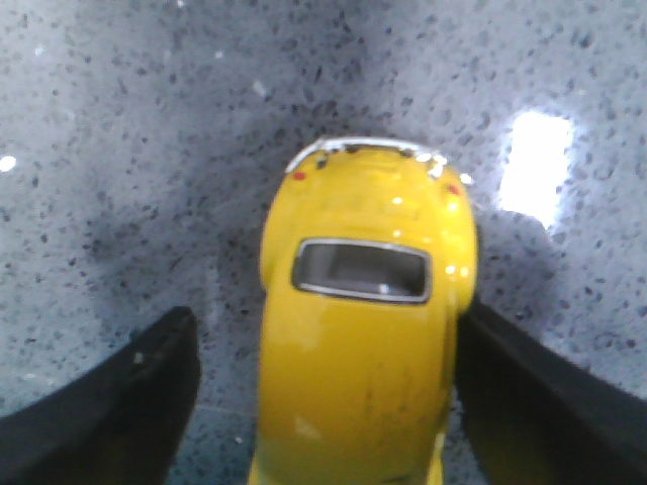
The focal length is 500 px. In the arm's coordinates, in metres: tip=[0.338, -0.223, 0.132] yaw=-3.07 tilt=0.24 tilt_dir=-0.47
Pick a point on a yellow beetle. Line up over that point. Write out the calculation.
Yellow beetle: pixel (369, 248)
Going straight down, the gripper lands at: (322, 364)
Offset right in the picture ~ 0.011 m
Offset up in the picture ~ 0.036 m
Picture right, in the arm's axes = (cos(yaw), sin(yaw)) = (cos(-3.07), sin(-3.07)) = (-0.997, -0.072)
Picture up, in the arm's axes = (-sin(yaw), cos(yaw)) = (0.072, -0.997)
Move = offset right * picture right + offset up * picture up = 0.011 * (-0.997, -0.072) + 0.036 * (0.072, -0.997) = (-0.008, -0.037) m
Goal = tip + move = (0.338, -0.223) + (-0.008, -0.037) = (0.330, -0.260) m
Length of the move = sqrt((-0.008)**2 + (-0.037)**2) = 0.038 m
Lined up to begin with (within 0.02 m)? 0.038 >= 0.02, so no
